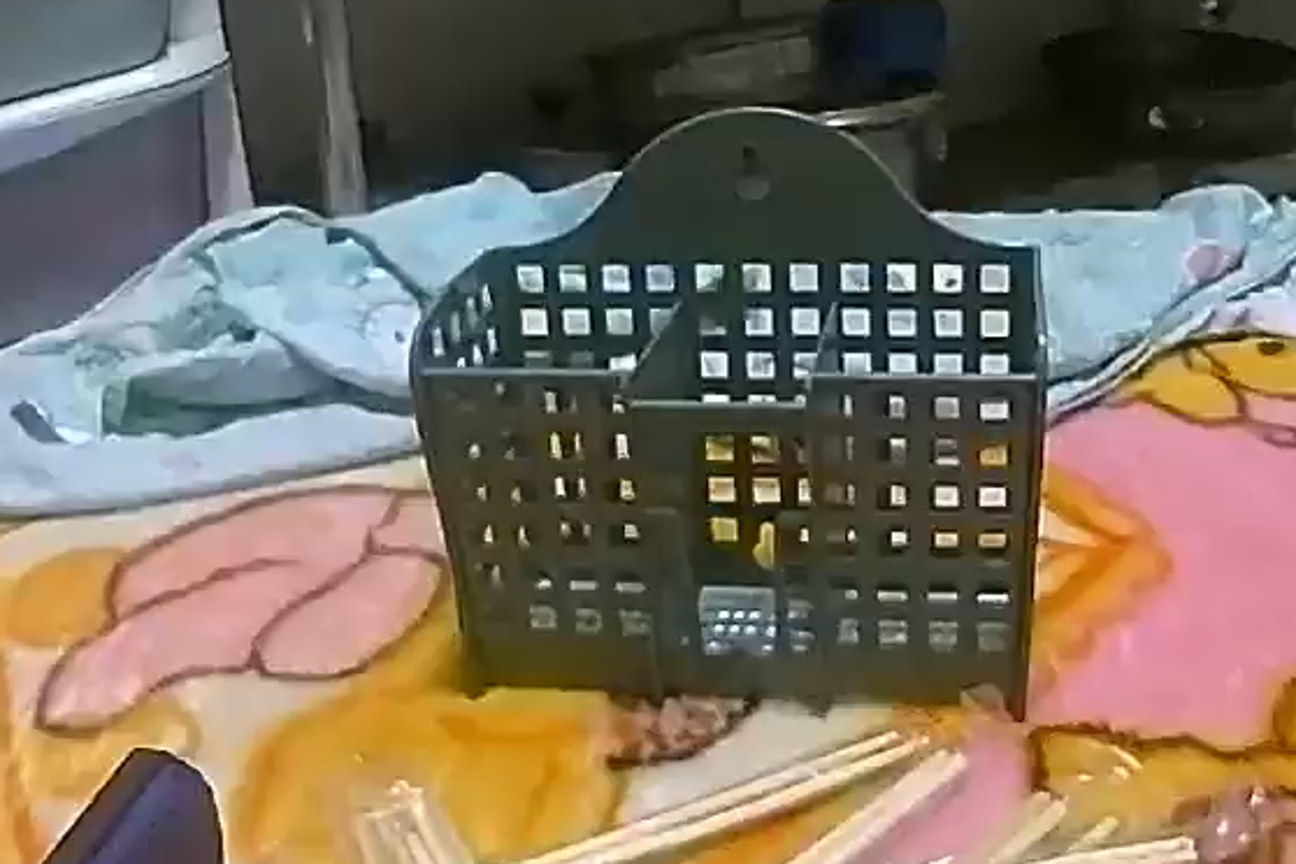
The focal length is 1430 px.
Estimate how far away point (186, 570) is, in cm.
50.4
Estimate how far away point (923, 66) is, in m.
1.35
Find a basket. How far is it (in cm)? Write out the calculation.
Position in the image: (732, 430)
Endpoints: (415, 390), (1044, 415)
Size in pixels = √((1044 − 415)² + (415 − 390)²) = 629 px
Physical size ≈ 17.4 cm
Distance from the camera = focal length × physical size / size in pixels = 1430 × 17.4 / 629 = 39.6 cm
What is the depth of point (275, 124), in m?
1.01
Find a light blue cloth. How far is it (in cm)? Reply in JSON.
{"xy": [256, 356], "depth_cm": 61.3}
